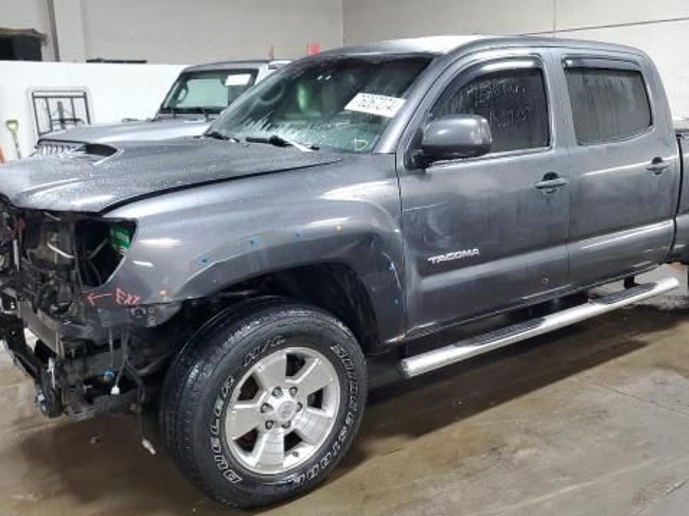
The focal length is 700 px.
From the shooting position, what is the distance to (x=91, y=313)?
2.41 meters

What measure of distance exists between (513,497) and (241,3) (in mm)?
14905

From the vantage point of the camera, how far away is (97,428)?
353 centimetres

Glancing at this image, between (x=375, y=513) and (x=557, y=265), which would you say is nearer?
(x=375, y=513)

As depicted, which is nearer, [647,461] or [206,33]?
[647,461]

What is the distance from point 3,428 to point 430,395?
7.16 ft

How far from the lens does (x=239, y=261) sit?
245cm

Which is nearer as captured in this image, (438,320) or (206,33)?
(438,320)

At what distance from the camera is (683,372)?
12.8 feet

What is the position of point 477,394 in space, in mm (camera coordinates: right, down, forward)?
(725, 740, 3730)

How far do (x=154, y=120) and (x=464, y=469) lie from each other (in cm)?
612

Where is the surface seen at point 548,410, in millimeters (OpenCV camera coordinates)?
(1046, 780, 3498)

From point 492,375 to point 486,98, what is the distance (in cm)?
161

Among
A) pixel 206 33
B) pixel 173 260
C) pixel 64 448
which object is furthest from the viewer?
pixel 206 33

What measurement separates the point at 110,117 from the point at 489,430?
9694 millimetres

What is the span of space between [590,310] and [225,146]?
2125 mm

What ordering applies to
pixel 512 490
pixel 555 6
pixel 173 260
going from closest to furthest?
pixel 173 260 < pixel 512 490 < pixel 555 6

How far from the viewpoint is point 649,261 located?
13.3 feet

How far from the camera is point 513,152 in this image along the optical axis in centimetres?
329

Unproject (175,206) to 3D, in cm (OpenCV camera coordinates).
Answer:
(-57, -17, 240)

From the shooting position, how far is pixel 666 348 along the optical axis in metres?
4.30

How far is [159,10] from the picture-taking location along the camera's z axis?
1455 cm

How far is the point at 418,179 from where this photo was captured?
9.60ft
